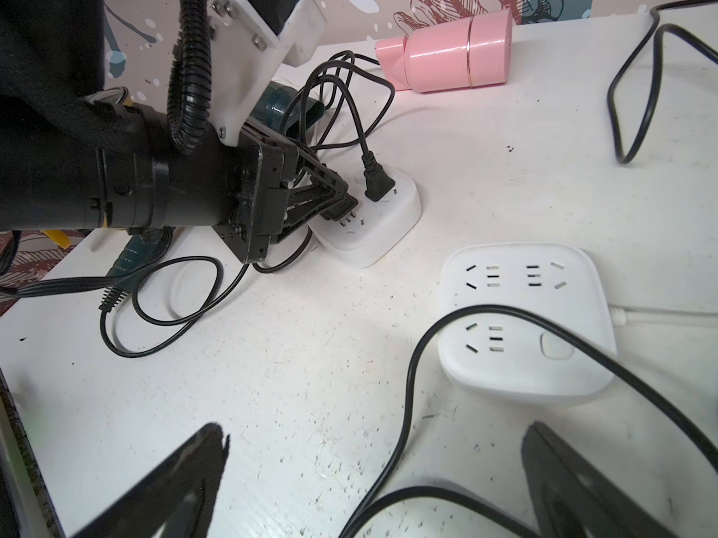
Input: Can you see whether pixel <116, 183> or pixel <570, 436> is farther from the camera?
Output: Pixel <570, 436>, it's more distant.
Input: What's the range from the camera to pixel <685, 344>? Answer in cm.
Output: 17 cm or so.
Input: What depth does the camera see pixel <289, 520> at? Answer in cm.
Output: About 20 cm.
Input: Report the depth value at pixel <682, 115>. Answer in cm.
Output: 25 cm, roughly.
